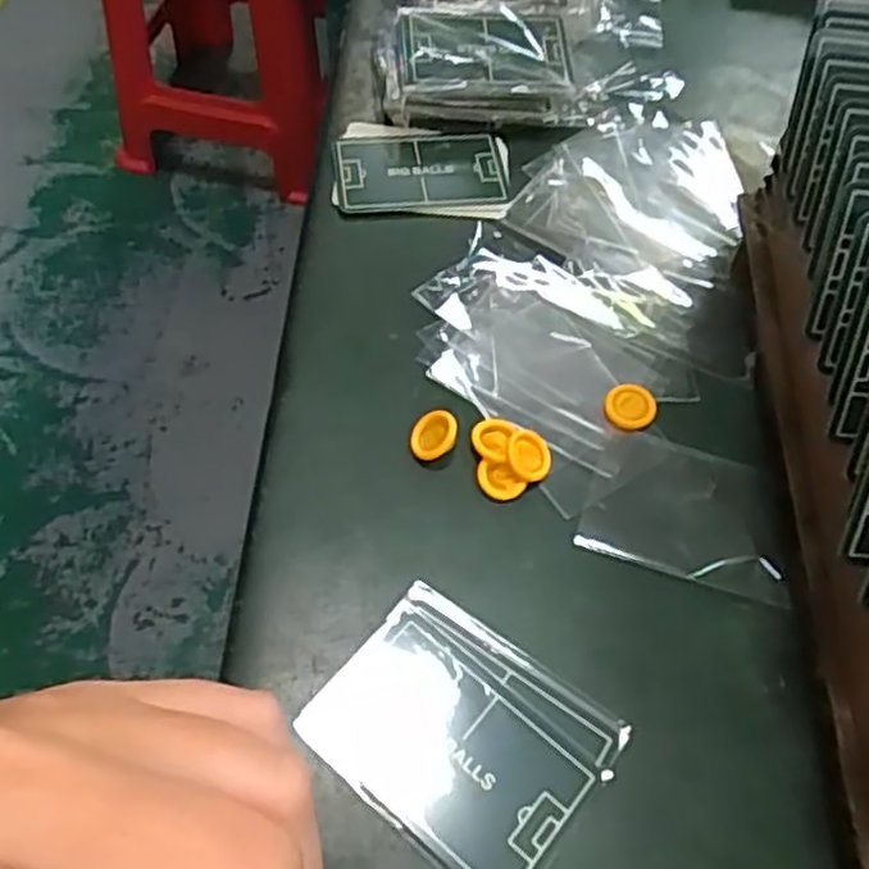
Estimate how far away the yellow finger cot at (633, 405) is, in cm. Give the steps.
Endpoints: (602, 407), (658, 407)
Real span ≈ 2.3 cm
Span in the image = 658 − 602 = 56 px
Focal length ≈ 840 px
Depth = focal length × real span ÷ span in the image = 840 × 2.3 ÷ 56 = 34.5 cm
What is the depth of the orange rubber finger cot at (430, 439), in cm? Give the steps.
Endpoints: (432, 410), (432, 462)
Real span ≈ 2.1 cm
Span in the image = 462 − 410 = 52 px
Depth = focal length × real span ÷ span in the image = 840 × 2.1 ÷ 52 = 33.9 cm
